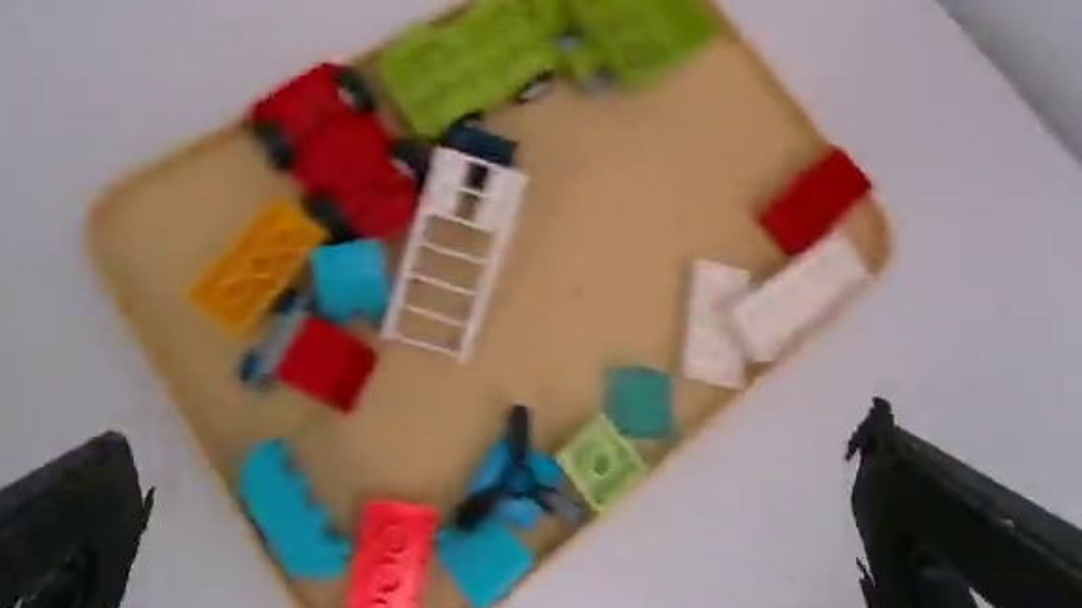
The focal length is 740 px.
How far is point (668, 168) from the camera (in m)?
0.43
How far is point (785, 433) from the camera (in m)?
0.40
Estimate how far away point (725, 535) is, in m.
0.37
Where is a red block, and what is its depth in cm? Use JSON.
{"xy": [832, 185], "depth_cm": 42.2}
